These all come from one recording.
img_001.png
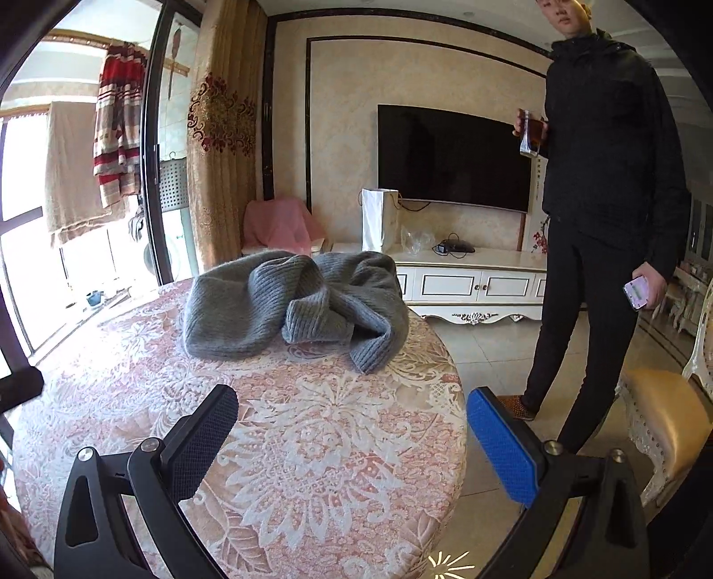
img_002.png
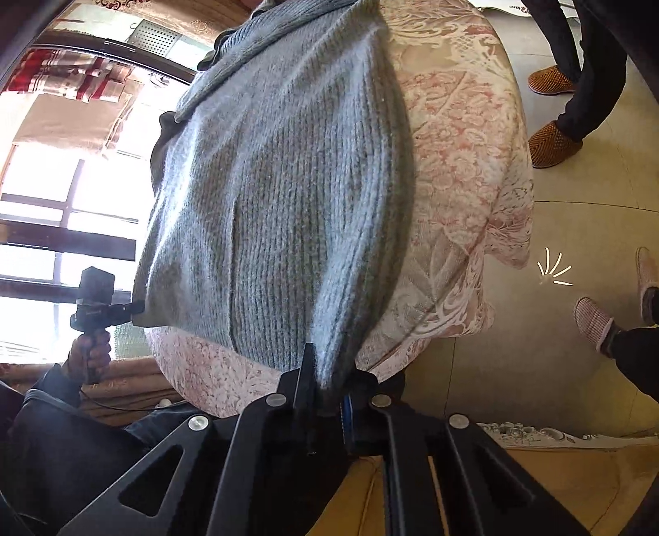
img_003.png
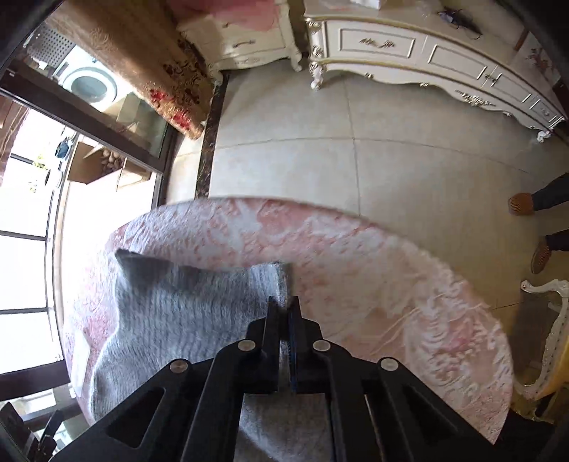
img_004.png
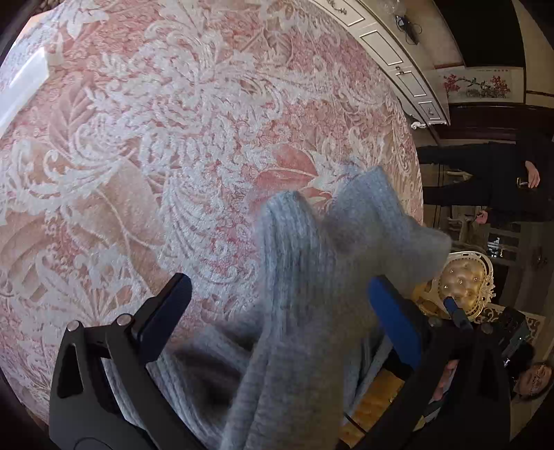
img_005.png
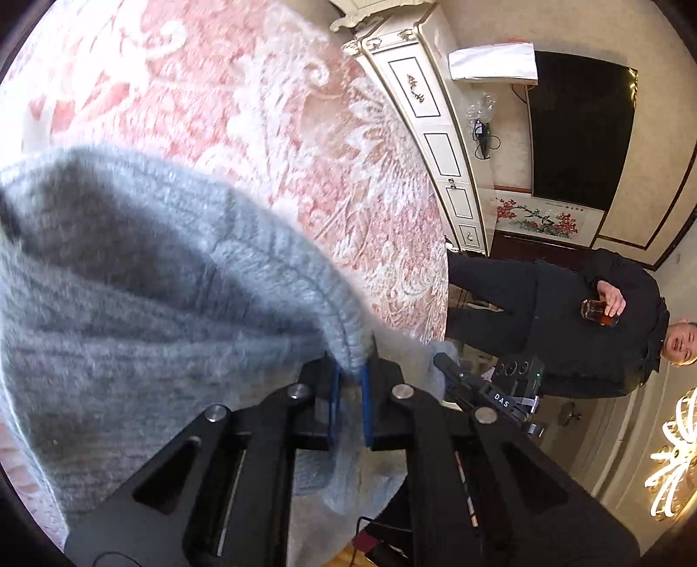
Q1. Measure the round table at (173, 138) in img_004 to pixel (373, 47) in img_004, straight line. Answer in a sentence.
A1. As the crow flies, the round table at (173, 138) in img_004 to pixel (373, 47) in img_004 is 4.7 ft.

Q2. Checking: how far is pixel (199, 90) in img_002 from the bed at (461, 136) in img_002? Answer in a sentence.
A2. Between pixel (199, 90) in img_002 and the bed at (461, 136) in img_002, the distance is 1.3 ft.

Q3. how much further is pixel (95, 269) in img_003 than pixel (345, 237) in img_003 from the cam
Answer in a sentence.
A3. From the camera, pixel (95, 269) in img_003 is more distant than pixel (345, 237) in img_003 by 0.2 ft.

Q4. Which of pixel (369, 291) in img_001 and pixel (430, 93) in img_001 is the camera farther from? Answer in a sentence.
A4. Of the pair pixel (369, 291) in img_001 and pixel (430, 93) in img_001, the one farther out is pixel (430, 93) in img_001.

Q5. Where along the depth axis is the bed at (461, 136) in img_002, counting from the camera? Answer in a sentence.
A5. The distance from the camera to the bed at (461, 136) in img_002 is 0.4 ft.

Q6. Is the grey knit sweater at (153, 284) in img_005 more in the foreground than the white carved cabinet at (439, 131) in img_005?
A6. Yes.

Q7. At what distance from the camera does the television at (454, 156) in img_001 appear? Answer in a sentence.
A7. Seen from the camera, the television at (454, 156) in img_001 lies at a depth of 5.5 ft.

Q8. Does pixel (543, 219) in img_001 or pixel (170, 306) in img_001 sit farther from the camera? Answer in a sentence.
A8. When pixel (543, 219) in img_001 and pixel (170, 306) in img_001 are compared by camera distance, the farther is pixel (543, 219) in img_001.

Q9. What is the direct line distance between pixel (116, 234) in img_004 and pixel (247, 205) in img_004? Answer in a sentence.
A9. Pixel (116, 234) in img_004 and pixel (247, 205) in img_004 sit about 0.3 ft from each other.

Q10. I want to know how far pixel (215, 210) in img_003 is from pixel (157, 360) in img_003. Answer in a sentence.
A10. Measured in 3D, the distance from pixel (215, 210) in img_003 to pixel (157, 360) in img_003 is 0.4 ft.

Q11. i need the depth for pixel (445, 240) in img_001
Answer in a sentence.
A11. From the lens, pixel (445, 240) in img_001 is about 6.3 ft away.

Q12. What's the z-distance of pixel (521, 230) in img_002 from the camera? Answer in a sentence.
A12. Pixel (521, 230) in img_002 has a depth from the camera of 0.8 ft.

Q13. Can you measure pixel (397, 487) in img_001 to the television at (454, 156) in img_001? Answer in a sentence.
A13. Measured in 3D, the distance from pixel (397, 487) in img_001 to the television at (454, 156) in img_001 is 6.8 ft.

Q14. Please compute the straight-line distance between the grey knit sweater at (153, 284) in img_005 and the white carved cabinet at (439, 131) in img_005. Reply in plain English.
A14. Straight-line distance, the grey knit sweater at (153, 284) in img_005 to the white carved cabinet at (439, 131) in img_005: 4.5 ft.

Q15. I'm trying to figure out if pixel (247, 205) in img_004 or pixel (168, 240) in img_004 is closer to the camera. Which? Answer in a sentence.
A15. Between pixel (247, 205) in img_004 and pixel (168, 240) in img_004, the one more in the foreground is pixel (168, 240) in img_004.

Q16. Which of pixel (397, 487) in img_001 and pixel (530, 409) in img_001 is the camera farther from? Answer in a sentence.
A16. Checking pixel (397, 487) in img_001 against pixel (530, 409) in img_001, the farther from the camera turns out to be pixel (530, 409) in img_001.

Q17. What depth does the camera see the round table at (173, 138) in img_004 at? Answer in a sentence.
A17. Relative to the camera, the round table at (173, 138) in img_004 sits at a depth of 0.4 ft.

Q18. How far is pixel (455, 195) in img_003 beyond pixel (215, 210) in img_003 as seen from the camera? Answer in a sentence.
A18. The distance from the camera to pixel (455, 195) in img_003 exceeds that to pixel (215, 210) in img_003 by 2.0 ft.

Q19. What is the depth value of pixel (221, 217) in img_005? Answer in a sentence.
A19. The distance from the camera to pixel (221, 217) in img_005 is 0.3 ft.

